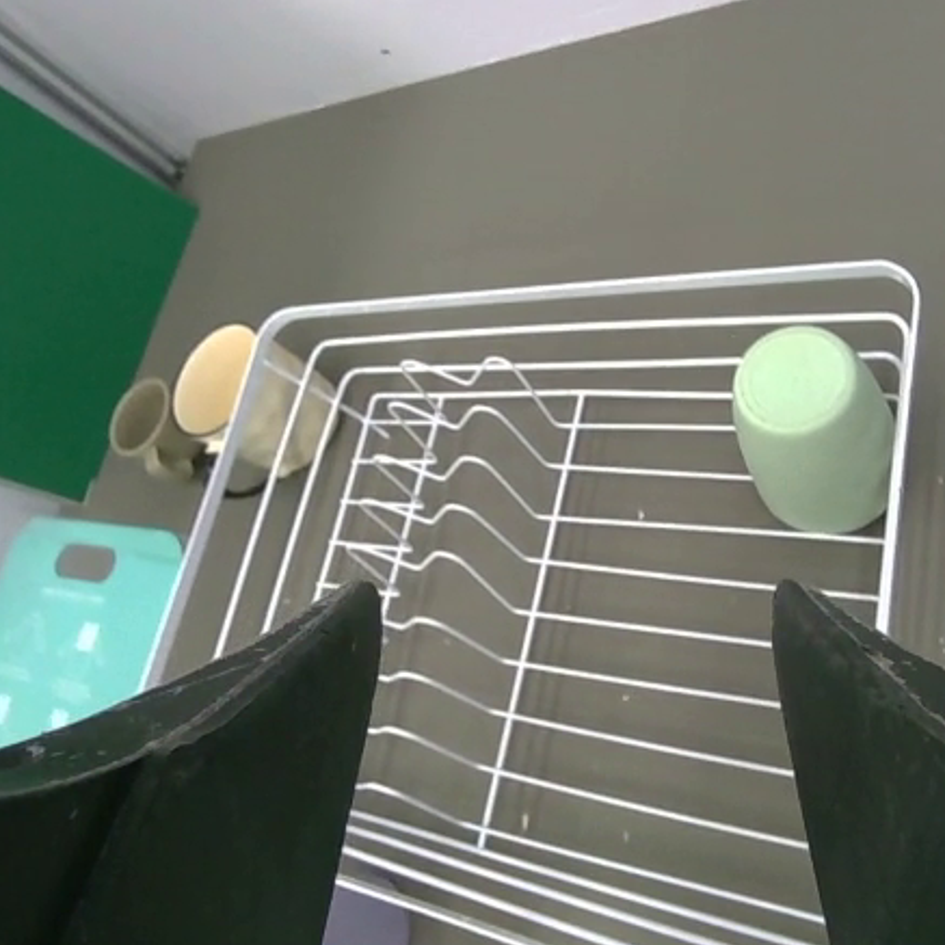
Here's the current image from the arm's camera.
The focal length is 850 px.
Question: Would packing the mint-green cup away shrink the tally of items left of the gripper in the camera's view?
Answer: no

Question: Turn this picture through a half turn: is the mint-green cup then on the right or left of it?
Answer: left

